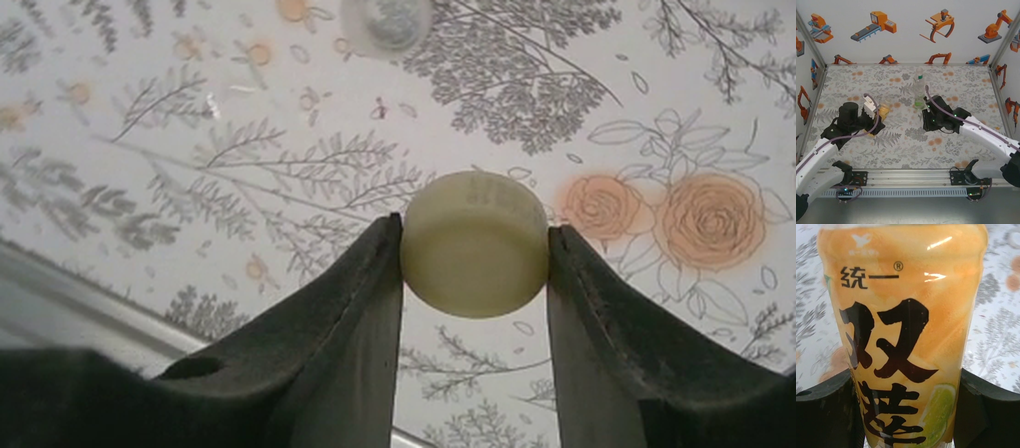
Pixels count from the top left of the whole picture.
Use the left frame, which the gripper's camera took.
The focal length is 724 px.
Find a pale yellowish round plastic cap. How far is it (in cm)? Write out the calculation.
Position in the image: (474, 241)
Endpoints: (474, 171), (474, 318)
Span in pixels = 318 - 171 = 147 px
Actual span ≈ 3.0 cm
Depth = focal length * actual span / span in pixels = 724 * 3.0 / 147 = 14.8 cm
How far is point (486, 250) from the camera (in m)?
0.135
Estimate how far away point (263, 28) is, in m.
0.284
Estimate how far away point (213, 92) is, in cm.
29.6
